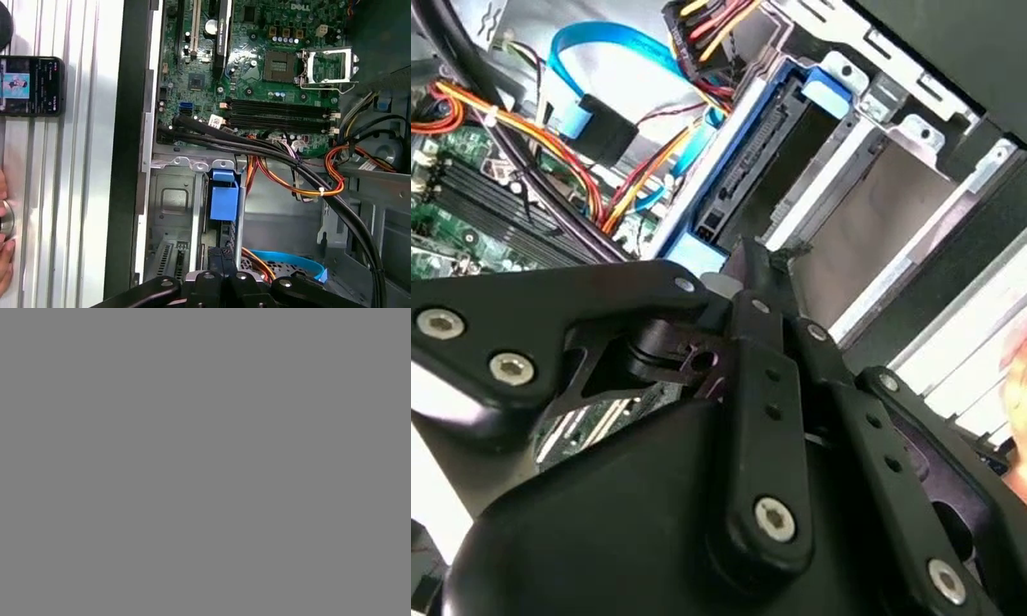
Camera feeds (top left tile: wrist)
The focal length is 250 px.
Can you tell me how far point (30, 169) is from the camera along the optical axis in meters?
0.349

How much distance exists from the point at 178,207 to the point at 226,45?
217mm

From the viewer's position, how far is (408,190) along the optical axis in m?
0.222

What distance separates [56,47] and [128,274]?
324 millimetres

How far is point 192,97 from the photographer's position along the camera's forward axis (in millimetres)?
338

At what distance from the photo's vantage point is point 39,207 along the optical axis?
35.1cm

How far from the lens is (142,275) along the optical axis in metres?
0.191

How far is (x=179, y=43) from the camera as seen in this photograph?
33.1 cm

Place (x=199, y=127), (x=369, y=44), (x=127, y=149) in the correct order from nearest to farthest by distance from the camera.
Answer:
1. (x=127, y=149)
2. (x=199, y=127)
3. (x=369, y=44)

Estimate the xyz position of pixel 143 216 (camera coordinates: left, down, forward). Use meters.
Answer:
(0.047, 0.045, 0.190)

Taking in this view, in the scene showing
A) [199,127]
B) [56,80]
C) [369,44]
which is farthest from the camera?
[56,80]

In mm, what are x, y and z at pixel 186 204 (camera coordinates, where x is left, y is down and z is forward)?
(27, 66, 356)

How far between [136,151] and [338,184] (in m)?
0.216

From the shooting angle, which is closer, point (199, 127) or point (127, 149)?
point (127, 149)

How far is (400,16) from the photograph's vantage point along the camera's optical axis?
0.257m

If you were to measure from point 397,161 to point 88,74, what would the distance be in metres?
0.450

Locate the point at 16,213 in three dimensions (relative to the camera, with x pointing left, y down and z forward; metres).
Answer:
(0.265, 0.079, 0.350)

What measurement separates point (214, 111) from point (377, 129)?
0.234 meters

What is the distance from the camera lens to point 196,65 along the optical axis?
1.108 feet

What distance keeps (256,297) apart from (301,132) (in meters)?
0.286

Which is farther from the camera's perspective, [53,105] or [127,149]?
[53,105]

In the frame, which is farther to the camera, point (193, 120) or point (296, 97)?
point (296, 97)

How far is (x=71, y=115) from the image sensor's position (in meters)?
0.350
